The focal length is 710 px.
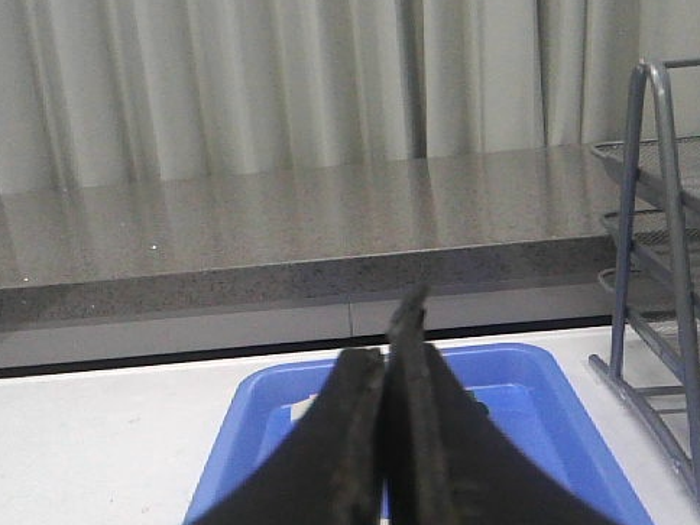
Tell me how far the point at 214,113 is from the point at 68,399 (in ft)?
2.320

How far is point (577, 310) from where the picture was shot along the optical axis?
28.10 inches

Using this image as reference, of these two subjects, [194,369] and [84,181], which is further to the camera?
[84,181]

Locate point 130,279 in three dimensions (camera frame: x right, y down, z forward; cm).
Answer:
(-21.6, 1.7, 71.6)

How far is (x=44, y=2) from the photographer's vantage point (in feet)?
3.966

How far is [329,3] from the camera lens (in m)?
1.188

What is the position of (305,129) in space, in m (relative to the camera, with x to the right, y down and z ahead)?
(-0.079, -0.238, 1.262)

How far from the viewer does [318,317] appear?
2.388 feet

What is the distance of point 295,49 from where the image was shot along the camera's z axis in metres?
1.222

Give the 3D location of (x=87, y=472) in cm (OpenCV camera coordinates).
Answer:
(-19.8, 15.8, 56.1)

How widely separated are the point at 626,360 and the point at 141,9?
97.3 centimetres

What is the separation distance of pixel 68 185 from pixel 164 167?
0.615 feet

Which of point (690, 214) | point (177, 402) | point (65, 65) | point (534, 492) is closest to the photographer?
point (534, 492)

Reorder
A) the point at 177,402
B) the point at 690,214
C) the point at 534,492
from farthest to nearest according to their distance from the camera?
the point at 177,402
the point at 690,214
the point at 534,492

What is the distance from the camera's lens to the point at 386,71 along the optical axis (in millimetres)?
1214

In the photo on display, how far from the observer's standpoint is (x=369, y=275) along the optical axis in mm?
707

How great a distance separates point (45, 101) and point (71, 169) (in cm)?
12.6

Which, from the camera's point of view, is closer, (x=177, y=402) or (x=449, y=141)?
(x=177, y=402)

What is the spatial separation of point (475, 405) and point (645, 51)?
1.285 m

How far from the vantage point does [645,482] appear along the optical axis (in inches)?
18.40

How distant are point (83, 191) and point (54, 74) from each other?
0.207 m

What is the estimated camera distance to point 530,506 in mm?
72

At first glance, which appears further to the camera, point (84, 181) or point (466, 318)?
point (84, 181)
